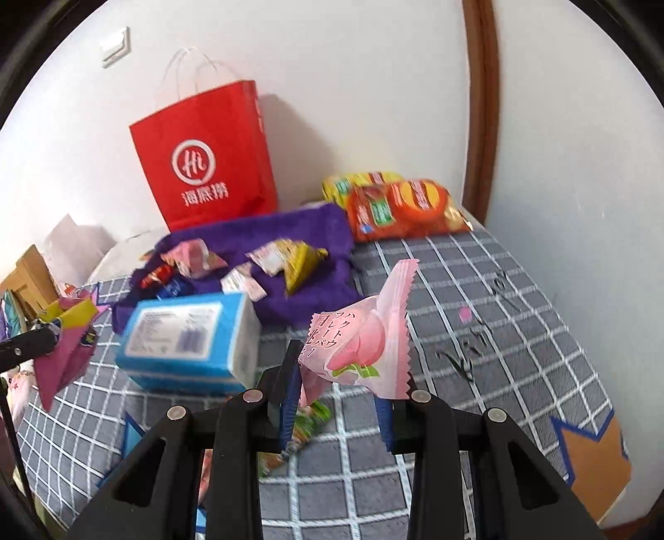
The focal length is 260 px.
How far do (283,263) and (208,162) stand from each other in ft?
0.738

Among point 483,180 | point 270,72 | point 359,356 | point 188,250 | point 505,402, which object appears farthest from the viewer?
point 483,180

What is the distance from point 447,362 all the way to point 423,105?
0.505m

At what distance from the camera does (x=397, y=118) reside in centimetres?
44.6

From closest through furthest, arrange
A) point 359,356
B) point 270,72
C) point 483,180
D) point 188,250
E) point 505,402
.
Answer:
point 359,356 → point 505,402 → point 188,250 → point 270,72 → point 483,180

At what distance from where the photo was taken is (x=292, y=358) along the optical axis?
0.101 meters

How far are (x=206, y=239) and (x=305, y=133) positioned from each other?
11.17 inches

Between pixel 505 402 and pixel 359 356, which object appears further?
pixel 505 402

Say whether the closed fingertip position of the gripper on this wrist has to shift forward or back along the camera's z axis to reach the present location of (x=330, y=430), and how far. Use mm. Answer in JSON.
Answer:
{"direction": "forward", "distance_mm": 59}

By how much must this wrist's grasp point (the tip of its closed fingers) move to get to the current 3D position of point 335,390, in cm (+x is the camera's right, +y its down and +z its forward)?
(-0.2, 6.0, 8.6)

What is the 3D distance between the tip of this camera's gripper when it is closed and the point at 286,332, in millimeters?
152

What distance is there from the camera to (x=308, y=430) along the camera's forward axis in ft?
0.588

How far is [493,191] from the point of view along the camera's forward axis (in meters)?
0.501

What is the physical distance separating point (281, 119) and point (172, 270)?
34.9 centimetres

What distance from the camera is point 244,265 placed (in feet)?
1.071

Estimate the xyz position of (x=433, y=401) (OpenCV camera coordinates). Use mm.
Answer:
(32, 39, 73)

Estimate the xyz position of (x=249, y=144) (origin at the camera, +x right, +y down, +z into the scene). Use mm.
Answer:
(-139, -219, 347)

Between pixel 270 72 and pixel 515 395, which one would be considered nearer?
pixel 515 395

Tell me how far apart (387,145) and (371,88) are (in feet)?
0.434

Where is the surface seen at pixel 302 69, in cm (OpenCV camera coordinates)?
(-6.6, -40.8, 36.0)

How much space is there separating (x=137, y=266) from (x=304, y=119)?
0.453 meters

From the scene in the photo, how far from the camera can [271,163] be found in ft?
1.589

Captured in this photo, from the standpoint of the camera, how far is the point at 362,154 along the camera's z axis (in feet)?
1.629

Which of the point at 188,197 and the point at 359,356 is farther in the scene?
the point at 188,197

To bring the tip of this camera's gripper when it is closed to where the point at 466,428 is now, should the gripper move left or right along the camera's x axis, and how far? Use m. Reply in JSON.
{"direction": "right", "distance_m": 0.039}

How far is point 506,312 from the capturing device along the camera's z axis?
0.255 m

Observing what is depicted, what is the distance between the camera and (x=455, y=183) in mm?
558
